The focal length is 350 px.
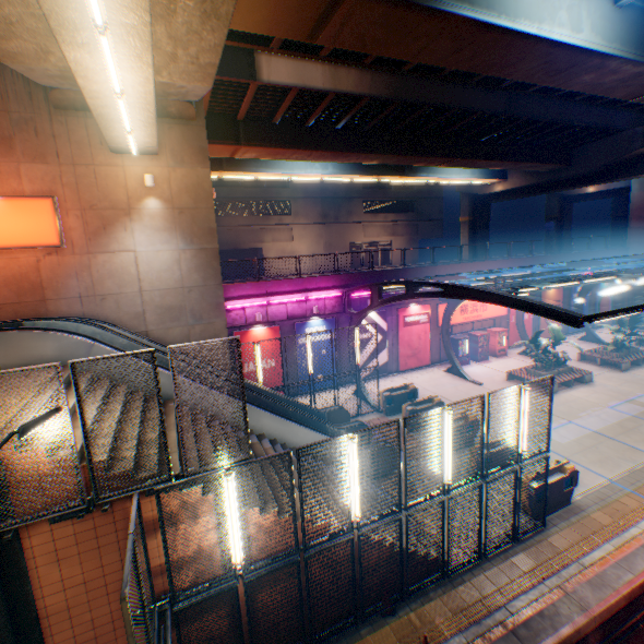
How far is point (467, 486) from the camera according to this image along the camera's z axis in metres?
9.26

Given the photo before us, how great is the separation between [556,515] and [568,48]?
45.8 ft

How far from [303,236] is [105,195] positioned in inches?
1194

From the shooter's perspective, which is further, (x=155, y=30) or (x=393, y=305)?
(x=393, y=305)

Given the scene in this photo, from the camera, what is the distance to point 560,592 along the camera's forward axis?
903 centimetres

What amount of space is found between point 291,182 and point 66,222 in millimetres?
31111

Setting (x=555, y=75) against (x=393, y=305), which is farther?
(x=393, y=305)

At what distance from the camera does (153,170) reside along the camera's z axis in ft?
41.1

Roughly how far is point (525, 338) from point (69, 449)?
28025 millimetres

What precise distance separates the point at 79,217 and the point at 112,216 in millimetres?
1035

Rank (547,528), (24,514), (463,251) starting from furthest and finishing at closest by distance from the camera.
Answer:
(463,251) → (547,528) → (24,514)

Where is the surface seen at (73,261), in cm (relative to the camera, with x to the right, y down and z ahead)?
(-871, -214, 1200)

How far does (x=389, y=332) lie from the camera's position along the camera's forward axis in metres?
23.3

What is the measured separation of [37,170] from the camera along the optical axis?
11166 millimetres

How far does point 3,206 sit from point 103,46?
8170mm

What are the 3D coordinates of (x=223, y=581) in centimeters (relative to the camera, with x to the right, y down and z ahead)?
(-189, 491, 678)

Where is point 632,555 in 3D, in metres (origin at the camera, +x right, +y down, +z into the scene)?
(8.48, 6.35, 9.94)

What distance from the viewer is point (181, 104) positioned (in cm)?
1180

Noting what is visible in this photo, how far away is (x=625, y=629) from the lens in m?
8.92

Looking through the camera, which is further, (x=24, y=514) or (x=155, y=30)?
(x=155, y=30)

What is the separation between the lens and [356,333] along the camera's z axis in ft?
57.2

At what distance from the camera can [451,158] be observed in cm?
2216

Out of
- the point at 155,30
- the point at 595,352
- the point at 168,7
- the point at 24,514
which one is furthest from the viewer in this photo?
the point at 595,352
